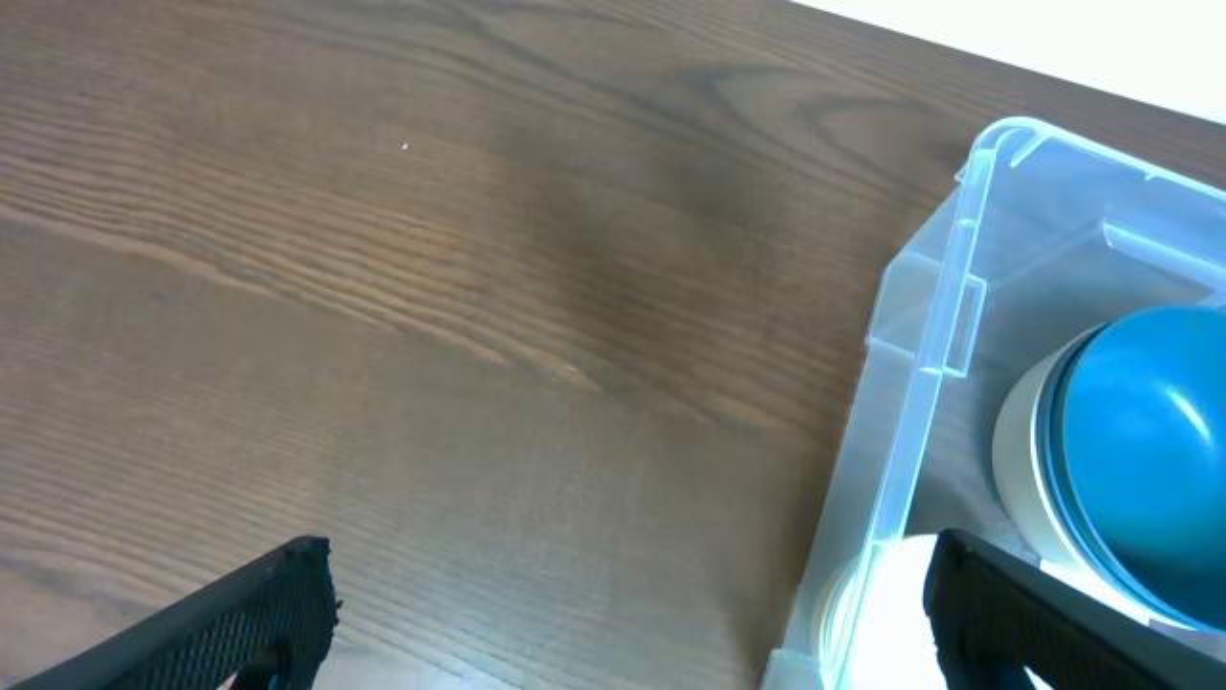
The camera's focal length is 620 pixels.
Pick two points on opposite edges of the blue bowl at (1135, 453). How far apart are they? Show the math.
Actual size ≈ 14.8 cm
Edge pixels: (1135, 315), (1135, 597)
Size in the image = 597 − 315 = 282 px
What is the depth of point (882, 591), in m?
0.251
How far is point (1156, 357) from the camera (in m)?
0.367
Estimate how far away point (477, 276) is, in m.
0.413
